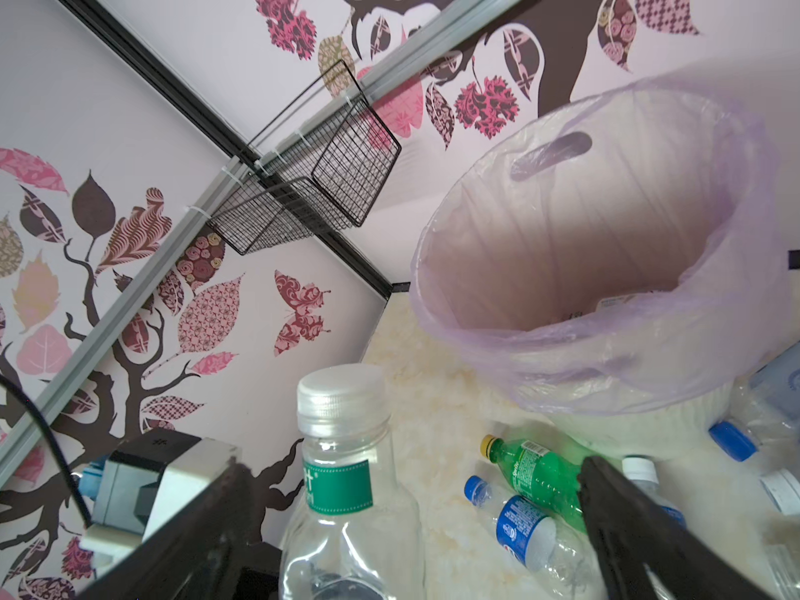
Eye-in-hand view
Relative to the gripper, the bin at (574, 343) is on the right.
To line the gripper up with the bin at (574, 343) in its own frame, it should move 91 millimeters right and 25 millimeters down.
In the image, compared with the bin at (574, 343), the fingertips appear lower.
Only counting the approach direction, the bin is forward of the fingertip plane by 93 millimeters.
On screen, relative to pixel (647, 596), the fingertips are higher.
